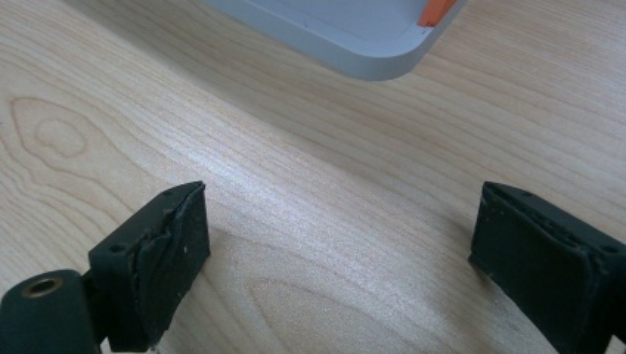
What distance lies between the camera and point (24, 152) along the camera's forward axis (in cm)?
11.7

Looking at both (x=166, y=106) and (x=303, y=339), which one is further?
(x=166, y=106)

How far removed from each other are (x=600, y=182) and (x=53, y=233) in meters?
0.183

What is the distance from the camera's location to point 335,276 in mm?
95

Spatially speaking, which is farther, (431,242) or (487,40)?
(487,40)

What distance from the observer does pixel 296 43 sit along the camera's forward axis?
0.141 meters

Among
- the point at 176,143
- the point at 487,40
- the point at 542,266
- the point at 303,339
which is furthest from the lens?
the point at 487,40

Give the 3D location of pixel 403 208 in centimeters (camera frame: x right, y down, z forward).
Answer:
(3.0, 1.1, 10.5)

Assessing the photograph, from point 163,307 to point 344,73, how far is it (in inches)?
4.24

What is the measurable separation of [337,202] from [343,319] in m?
0.036

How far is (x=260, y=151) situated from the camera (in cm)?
11.6

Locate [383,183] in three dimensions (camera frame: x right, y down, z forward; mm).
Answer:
(24, 2, 110)

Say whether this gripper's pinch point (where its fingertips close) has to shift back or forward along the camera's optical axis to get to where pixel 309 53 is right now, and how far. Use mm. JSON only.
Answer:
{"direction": "forward", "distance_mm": 27}

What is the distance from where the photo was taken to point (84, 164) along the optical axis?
0.375ft

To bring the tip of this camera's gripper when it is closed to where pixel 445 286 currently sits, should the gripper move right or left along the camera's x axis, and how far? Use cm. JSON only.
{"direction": "right", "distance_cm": 3.0}

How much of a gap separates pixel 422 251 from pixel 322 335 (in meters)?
0.039

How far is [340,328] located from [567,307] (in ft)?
0.172

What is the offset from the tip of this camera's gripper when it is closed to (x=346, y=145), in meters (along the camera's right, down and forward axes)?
(0.003, -0.018, 0.005)

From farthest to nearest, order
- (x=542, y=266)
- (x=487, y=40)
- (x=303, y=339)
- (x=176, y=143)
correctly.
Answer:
(x=487, y=40) > (x=176, y=143) > (x=303, y=339) > (x=542, y=266)

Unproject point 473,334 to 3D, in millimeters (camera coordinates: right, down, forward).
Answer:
(44, 43, 88)

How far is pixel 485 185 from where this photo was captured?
0.081 m

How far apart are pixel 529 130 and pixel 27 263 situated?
0.176 metres

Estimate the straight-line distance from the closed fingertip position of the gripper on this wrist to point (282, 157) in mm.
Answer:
24

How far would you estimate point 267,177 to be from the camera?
111mm

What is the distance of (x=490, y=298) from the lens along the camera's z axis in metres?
0.092

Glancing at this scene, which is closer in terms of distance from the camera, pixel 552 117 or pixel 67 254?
pixel 67 254

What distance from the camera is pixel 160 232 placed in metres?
0.066
